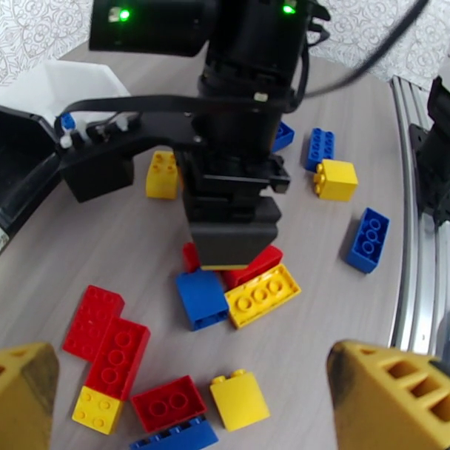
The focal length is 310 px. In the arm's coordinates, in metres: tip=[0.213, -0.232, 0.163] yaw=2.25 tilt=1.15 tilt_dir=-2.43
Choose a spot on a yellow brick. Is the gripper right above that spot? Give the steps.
Yellow brick: pixel (238, 397)
Going straight down, the gripper lands at: (199, 395)
Offset right in the picture: about 0.028 m
Offset up in the picture: about -0.003 m
Picture right, in the arm's axes = (cos(yaw), sin(yaw)) = (cos(2.25), sin(2.25)) = (-0.628, 0.778)
Picture up, in the arm's axes = (-sin(yaw), cos(yaw)) = (-0.778, -0.628)
Move = offset right * picture right + offset up * picture up = 0.028 * (-0.628, 0.778) + (-0.003) * (-0.778, -0.628) = (-0.015, 0.024) m
Goal = tip + move = (0.213, -0.232) + (-0.015, 0.024) = (0.198, -0.208) m
Length of the move = sqrt((-0.015)^2 + 0.024^2) = 0.028 m
Lined up (within 0.02 m)? 0.028 >= 0.02, so no
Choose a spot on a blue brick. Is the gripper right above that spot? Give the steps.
Blue brick: pixel (363, 257)
Going straight down, the gripper lands at: (199, 395)
Offset right in the picture: about 0.158 m
Offset up in the picture: about 0.109 m
Picture right, in the arm's axes = (cos(yaw), sin(yaw)) = (cos(2.25), sin(2.25)) = (-0.628, 0.778)
Picture up, in the arm's axes = (-sin(yaw), cos(yaw)) = (-0.778, -0.628)
Move = offset right * picture right + offset up * picture up = 0.158 * (-0.628, 0.778) + 0.109 * (-0.778, -0.628) = (-0.184, 0.054) m
Goal = tip + move = (0.213, -0.232) + (-0.184, 0.054) = (0.029, -0.178) m
Length of the move = sqrt((-0.184)^2 + 0.054^2) = 0.192 m
Lined up (within 0.02 m)? 0.192 >= 0.02, so no
